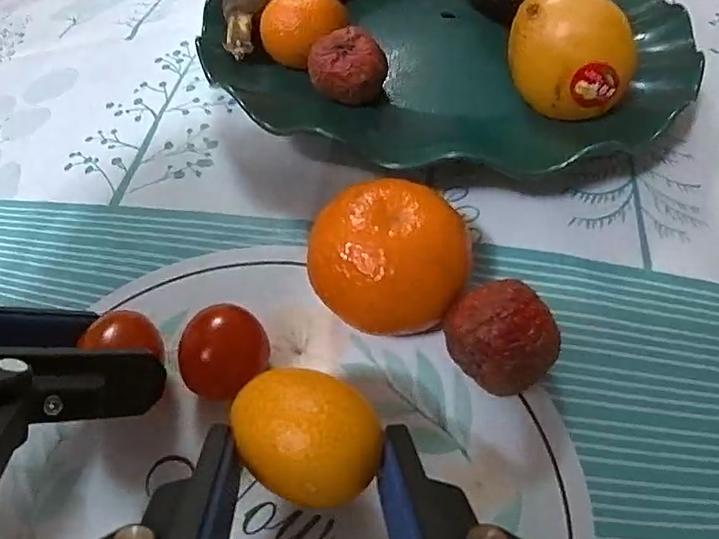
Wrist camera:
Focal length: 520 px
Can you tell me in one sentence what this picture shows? A gripper holds a small yellow-orange fruit above a white plate with other fruit and small tomatoes, while a wavy-edged green dish holding more fruit sits behind it on a patterned tablecloth.
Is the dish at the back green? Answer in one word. Yes
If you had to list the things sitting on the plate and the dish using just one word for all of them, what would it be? Fruit
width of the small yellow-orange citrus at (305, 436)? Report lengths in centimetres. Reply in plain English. The breadth of the small yellow-orange citrus at (305, 436) is about 3cm.
